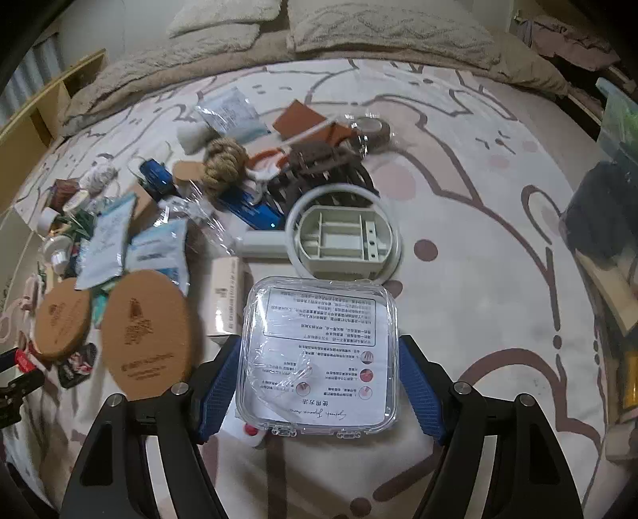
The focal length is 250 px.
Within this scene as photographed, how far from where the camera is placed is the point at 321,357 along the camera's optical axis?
106 mm

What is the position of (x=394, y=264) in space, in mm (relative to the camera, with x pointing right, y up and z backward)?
(52, 8, -169)

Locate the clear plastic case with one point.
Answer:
(319,355)

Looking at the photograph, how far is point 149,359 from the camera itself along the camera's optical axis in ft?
0.43

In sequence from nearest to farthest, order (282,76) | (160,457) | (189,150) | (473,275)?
(160,457), (473,275), (189,150), (282,76)

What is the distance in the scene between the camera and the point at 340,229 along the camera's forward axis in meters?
0.17

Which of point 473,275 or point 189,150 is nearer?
point 473,275

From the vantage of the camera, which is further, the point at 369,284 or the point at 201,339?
the point at 201,339

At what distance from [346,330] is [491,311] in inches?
4.71

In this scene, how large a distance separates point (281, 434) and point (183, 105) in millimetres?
560

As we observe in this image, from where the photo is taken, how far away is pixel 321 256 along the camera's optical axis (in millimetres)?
165

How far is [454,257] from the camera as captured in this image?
0.17m

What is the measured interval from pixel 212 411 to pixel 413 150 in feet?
0.96

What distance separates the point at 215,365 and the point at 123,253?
158 mm

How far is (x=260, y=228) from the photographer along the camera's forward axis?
19.2 centimetres

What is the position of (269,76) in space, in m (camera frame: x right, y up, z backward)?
(-0.110, 0.424, -0.393)

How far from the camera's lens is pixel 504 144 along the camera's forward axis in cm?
25.7

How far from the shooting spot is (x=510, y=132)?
274 millimetres
